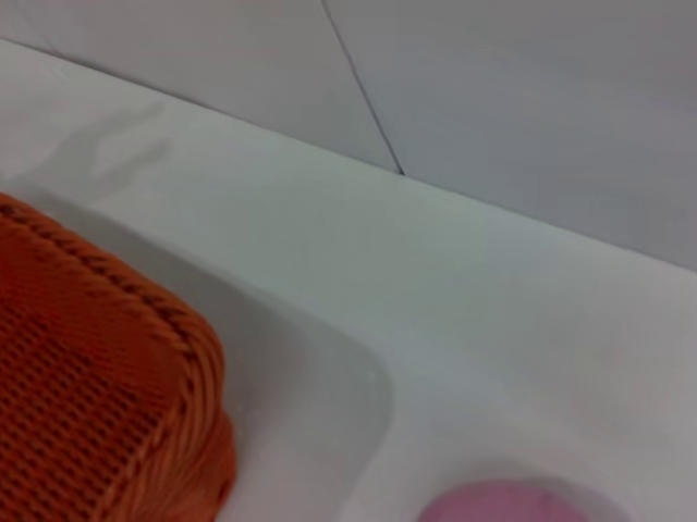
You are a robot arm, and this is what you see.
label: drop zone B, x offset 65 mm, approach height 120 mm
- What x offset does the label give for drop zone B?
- The x offset for drop zone B is 65 mm.
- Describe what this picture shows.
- A white surface against pale panels, with part of an orange-red woven basket on the left and the top of a rounded pink object at the bottom.
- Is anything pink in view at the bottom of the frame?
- Yes, a rounded pink object is partly visible at the bottom edge.
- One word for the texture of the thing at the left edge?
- Woven
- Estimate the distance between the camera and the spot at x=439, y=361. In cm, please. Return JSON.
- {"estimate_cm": 35.8}
